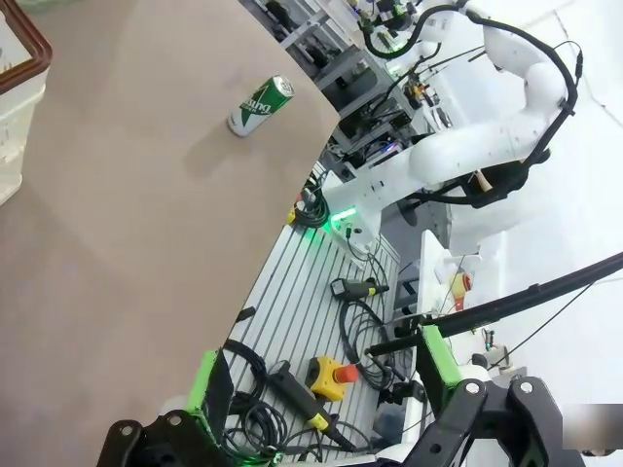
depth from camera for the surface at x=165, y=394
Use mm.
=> I'd estimate 388 mm.
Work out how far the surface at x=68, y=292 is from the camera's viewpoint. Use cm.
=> It's about 33.8 cm away.
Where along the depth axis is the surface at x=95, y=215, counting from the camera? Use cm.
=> The camera is 40.0 cm from the surface at x=95, y=215.
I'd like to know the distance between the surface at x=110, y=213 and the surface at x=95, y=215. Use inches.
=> Roughly 0.9 in.
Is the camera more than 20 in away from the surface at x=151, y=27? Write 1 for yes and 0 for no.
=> 1
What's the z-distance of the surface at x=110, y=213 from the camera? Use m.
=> Roughly 0.419 m.
